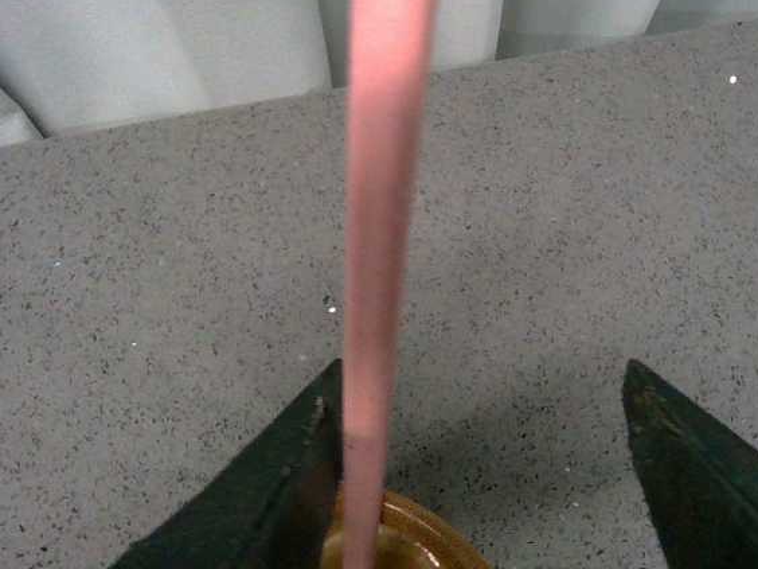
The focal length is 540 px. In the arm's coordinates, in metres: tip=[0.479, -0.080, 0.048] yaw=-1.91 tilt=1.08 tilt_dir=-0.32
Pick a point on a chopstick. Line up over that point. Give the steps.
Chopstick: pixel (387, 193)
Where the gripper would land: (454, 489)
Offset right in the picture ≈ -0.011 m
Offset up in the picture ≈ -0.002 m
Picture right, in the arm's axes = (cos(yaw), sin(yaw)) = (cos(-1.91), sin(-1.91)) = (-0.333, -0.943)
Picture up, in the arm's axes = (-sin(yaw), cos(yaw)) = (0.943, -0.333)
Move = offset right × picture right + offset up × picture up = -0.011 × (-0.333, -0.943) + (-0.002) × (0.943, -0.333) = (0.002, 0.011) m
Goal = tip + move = (0.479, -0.080) + (0.002, 0.011) = (0.481, -0.069) m
Distance to move = √(0.002² + 0.011²) = 0.011 m
Lined up already (within 0.02 m)? 0.011 < 0.02, so yes
